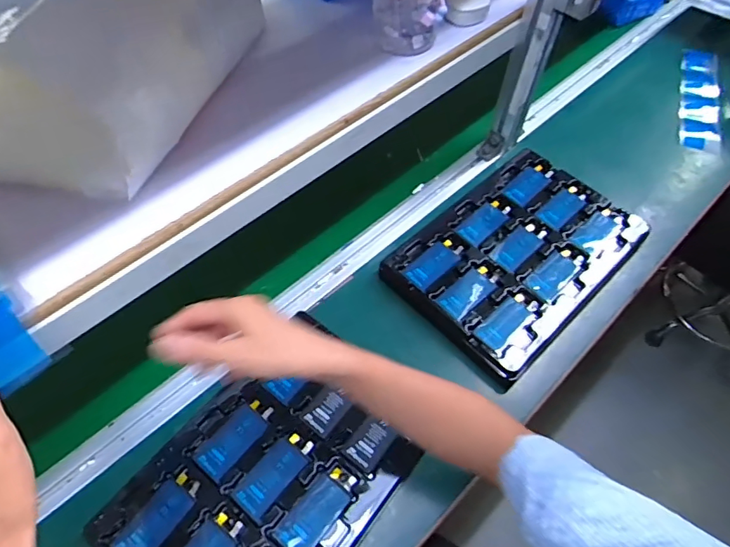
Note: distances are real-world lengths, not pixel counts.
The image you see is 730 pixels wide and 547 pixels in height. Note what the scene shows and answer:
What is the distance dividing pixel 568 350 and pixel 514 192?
0.820 feet

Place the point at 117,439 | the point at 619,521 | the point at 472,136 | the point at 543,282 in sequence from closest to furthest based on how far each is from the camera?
the point at 619,521
the point at 117,439
the point at 543,282
the point at 472,136

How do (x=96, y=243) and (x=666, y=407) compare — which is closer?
(x=96, y=243)

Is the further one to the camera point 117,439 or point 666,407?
point 666,407

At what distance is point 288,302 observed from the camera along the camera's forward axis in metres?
0.685

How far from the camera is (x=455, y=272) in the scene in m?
0.666

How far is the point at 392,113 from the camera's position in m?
0.628

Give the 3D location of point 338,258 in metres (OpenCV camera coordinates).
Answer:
(-0.039, -0.021, 0.720)

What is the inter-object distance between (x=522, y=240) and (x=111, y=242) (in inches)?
20.56

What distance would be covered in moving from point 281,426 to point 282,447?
0.023m

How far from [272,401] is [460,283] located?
0.940 ft

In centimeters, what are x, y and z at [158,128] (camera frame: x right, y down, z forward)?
(-19.8, -13.9, 47.1)

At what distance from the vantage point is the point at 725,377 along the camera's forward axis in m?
1.283

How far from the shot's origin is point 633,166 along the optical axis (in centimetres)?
92.9

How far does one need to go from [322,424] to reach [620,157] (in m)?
0.779

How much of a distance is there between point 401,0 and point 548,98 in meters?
0.474

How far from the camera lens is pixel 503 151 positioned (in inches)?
32.54

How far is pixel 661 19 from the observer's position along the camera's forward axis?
3.501 feet

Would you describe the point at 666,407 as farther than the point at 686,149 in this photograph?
Yes

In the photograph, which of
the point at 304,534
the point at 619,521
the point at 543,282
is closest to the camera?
the point at 619,521

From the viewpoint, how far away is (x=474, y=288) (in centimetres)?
65.3

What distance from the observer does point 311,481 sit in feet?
1.750

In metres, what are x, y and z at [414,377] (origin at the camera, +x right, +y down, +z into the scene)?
(0.043, 0.090, 0.424)
